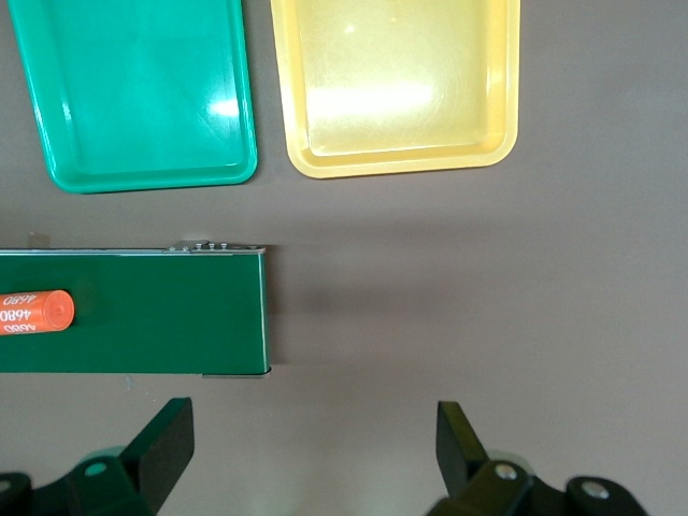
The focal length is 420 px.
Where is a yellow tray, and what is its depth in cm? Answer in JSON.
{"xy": [398, 85], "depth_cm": 48.7}
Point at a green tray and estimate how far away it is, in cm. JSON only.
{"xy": [140, 91], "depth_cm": 49.2}
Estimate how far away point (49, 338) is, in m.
0.49
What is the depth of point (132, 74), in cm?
48.7
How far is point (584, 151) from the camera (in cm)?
50.2
